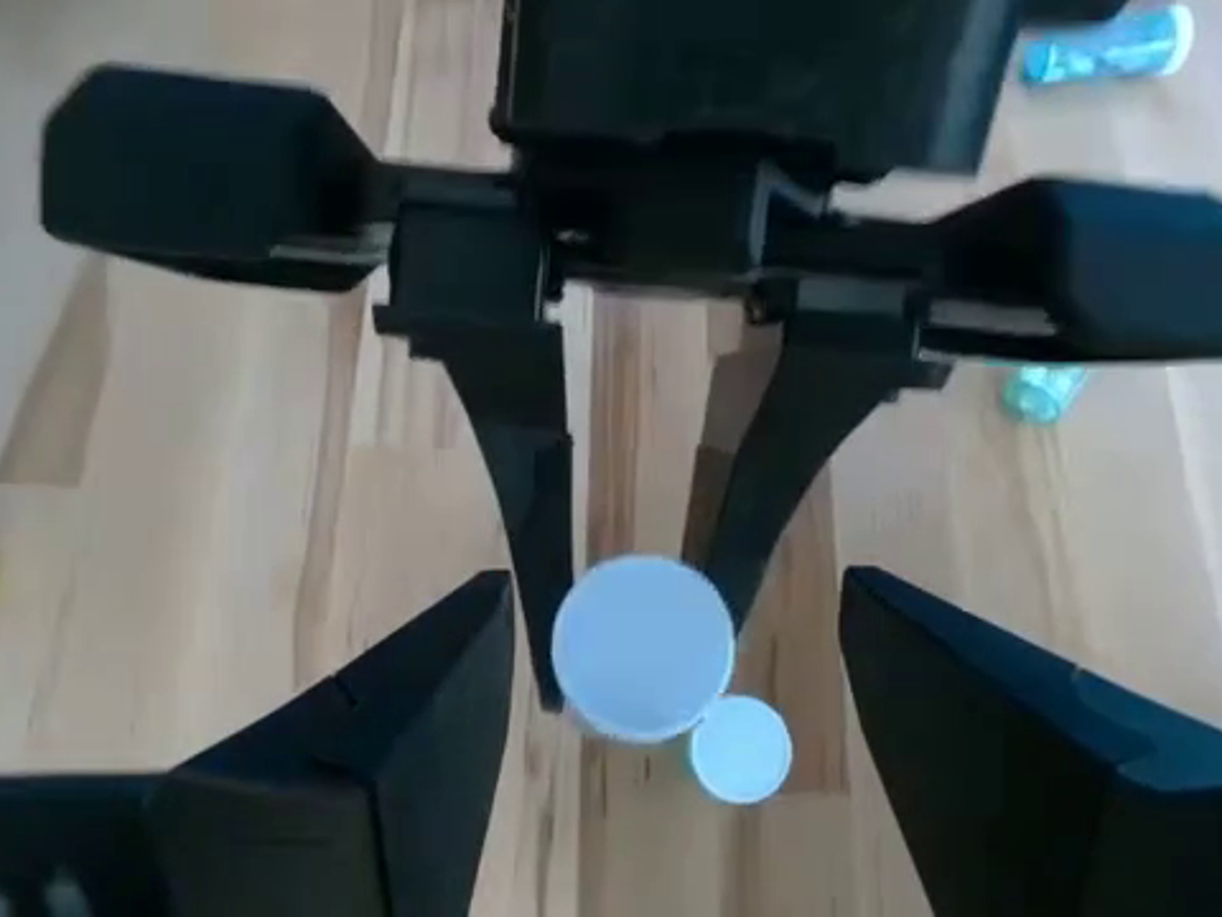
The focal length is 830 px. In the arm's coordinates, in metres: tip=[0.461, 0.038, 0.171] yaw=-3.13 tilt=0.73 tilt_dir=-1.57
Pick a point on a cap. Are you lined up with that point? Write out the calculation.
Cap: pixel (642, 650)
Going straight down, the gripper lands at: (686, 613)
Error right in the image ≈ -0.006 m
Error up in the image ≈ -0.006 m
Image right, in the arm's axes = (cos(yaw), sin(yaw)) = (cos(-3.13), sin(-3.13)) = (-1.000, -0.012)
Image up, in the arm's axes = (-sin(yaw), cos(yaw)) = (0.012, -1.000)
Move = error right * image right + error up * image up = -0.006 * (-1.000, -0.012) + (-0.006) * (0.012, -1.000) = (0.006, 0.006) m
Goal = tip + move = (0.461, 0.038) + (0.006, 0.006) = (0.467, 0.044) m
Distance to move = sqrt(0.006^2 + 0.006^2) = 0.008 m
Lined up (within 0.02 m)? 0.008 < 0.02, so yes
